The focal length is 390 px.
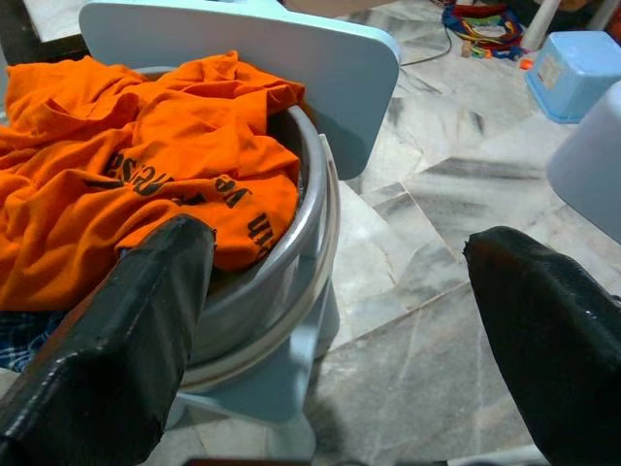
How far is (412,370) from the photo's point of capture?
824mm

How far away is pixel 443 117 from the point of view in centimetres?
130.9

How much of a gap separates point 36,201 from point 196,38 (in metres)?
0.279

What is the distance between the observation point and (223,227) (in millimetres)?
263

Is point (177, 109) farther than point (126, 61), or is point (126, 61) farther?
point (126, 61)

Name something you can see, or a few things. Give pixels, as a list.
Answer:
- basin (292, 282)

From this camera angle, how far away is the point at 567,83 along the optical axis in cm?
124.1

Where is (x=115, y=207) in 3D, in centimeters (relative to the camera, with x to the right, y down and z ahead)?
(-11.9, -1.4, 23.9)

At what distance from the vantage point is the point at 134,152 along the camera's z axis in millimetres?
277

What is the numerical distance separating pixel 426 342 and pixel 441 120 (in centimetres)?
77.5

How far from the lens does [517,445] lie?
742 mm

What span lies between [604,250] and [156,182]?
1133 millimetres

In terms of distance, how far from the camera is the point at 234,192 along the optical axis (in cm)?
27.6

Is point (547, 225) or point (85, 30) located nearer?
point (85, 30)

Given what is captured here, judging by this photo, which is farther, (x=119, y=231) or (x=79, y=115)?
(x=79, y=115)

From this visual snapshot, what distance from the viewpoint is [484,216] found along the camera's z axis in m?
1.063

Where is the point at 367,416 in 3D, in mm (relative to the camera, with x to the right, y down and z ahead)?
(111, 365, 772)

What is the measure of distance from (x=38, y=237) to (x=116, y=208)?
48mm
